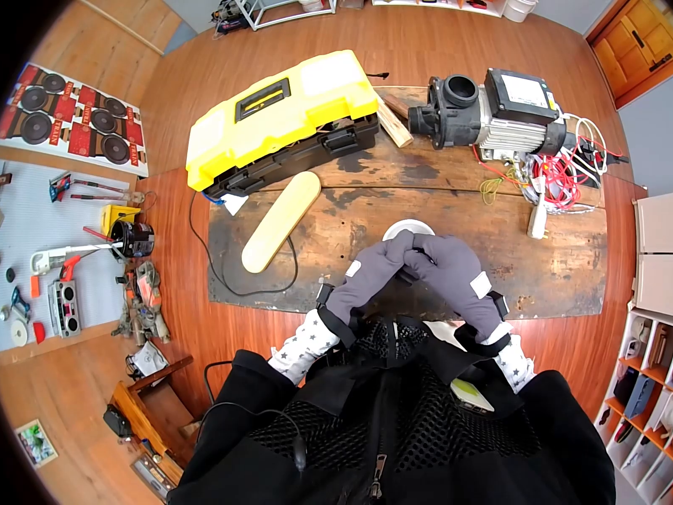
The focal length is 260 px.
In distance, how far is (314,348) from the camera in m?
0.365

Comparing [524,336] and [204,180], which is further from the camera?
[524,336]

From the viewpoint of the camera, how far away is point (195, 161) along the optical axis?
1.451ft

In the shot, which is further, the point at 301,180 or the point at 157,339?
the point at 157,339

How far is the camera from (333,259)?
60.4 centimetres

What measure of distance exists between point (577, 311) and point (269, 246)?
86.6cm

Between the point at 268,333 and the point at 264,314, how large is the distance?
0.117m

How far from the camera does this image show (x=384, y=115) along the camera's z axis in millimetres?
555

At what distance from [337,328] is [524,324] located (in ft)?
4.636

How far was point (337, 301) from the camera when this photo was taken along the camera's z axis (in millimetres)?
386

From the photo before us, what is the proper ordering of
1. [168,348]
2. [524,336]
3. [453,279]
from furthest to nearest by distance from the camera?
[168,348] > [524,336] > [453,279]

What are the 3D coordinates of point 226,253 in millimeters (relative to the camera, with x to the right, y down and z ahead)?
(-305, 0, 667)

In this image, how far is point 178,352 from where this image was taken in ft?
5.561

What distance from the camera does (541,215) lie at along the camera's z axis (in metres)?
0.456

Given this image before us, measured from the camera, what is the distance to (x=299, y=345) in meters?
0.371

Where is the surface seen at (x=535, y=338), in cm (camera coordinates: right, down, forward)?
(124.2, 54.6, 120.4)

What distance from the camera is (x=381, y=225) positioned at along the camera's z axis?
0.583 m

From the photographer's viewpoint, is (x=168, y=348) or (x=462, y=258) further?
(x=168, y=348)

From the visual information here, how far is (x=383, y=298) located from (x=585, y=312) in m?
0.610

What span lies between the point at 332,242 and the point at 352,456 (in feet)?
1.575

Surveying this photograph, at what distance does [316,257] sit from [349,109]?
1.137ft

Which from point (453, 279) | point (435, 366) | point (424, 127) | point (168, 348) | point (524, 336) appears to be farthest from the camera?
point (168, 348)

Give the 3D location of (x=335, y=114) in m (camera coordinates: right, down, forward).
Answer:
(-0.008, -0.235, 0.394)
